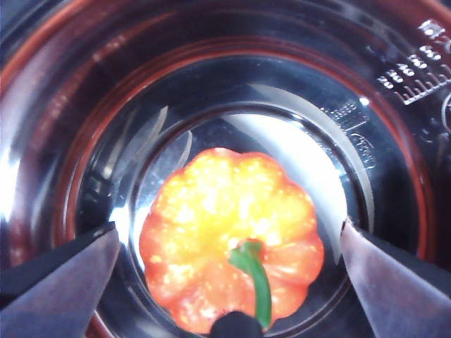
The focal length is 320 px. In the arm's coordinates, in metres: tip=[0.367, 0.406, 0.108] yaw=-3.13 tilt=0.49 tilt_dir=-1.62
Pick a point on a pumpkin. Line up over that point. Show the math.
Pumpkin: pixel (232, 270)
Where the gripper would land: (230, 229)
Gap right in the image ≈ 0.001 m
Gap up in the image ≈ -0.014 m
Image right, in the arm's axes = (cos(yaw), sin(yaw)) = (cos(-3.13), sin(-3.13)) = (-1.000, -0.012)
Image up, in the arm's axes = (-sin(yaw), cos(yaw)) = (0.012, -1.000)
Move = gap right * image right + gap up * image up = 0.001 * (-1.000, -0.012) + (-0.014) * (0.012, -1.000) = (-0.001, 0.014) m
Target = tip + move = (0.367, 0.406) + (-0.001, 0.014) = (0.366, 0.420) m
Length of the move = sqrt((-0.001)^2 + 0.014^2) = 0.014 m
Lined up before the move (within 0.02 m)? 0.014 < 0.02, so yes
